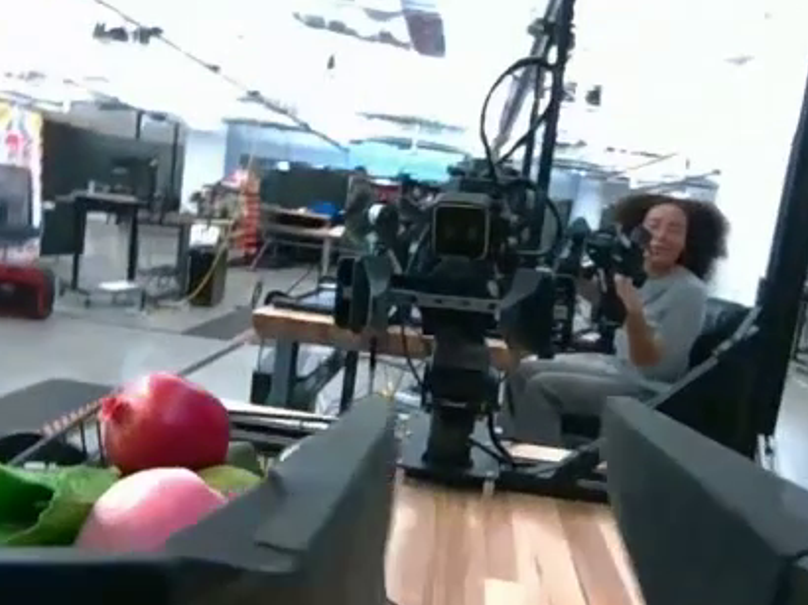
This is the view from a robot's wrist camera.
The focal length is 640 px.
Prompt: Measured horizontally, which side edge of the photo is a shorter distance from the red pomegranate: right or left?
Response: left

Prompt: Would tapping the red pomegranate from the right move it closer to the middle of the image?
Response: no

